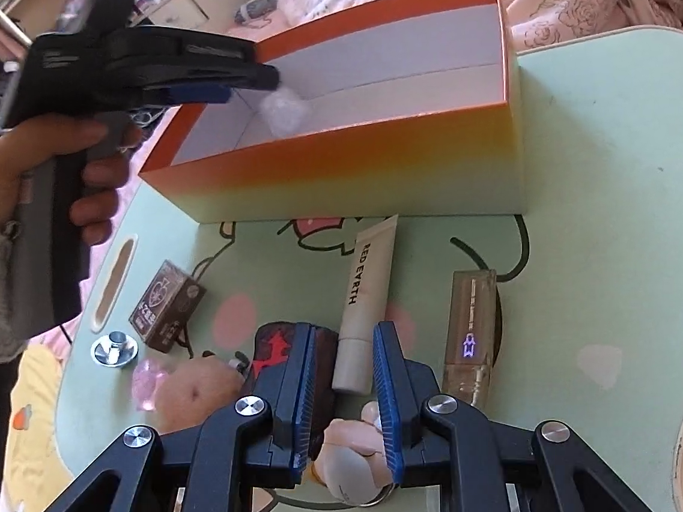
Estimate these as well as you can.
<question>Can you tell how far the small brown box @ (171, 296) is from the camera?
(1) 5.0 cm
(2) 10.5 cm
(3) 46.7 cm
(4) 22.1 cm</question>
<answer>4</answer>
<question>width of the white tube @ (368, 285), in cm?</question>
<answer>1.8 cm.</answer>
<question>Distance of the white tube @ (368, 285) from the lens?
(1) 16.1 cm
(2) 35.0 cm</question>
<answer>1</answer>
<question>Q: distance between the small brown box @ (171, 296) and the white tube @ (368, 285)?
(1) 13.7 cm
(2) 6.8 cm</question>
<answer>1</answer>
